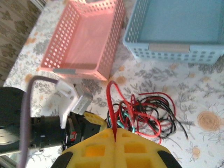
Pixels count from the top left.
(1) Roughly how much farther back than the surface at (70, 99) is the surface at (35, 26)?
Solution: 44.7 centimeters.
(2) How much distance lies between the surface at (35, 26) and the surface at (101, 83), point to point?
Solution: 53.0 centimeters.
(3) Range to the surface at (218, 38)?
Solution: 31.2 centimeters.
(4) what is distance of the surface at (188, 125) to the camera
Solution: 28.5 centimeters.
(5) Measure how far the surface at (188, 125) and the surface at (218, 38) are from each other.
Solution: 21.3 centimeters.
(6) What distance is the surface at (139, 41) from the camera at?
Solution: 40.1 centimeters.
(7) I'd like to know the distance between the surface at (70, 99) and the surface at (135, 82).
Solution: 19.2 centimeters.
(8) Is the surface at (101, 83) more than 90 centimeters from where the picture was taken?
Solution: No.
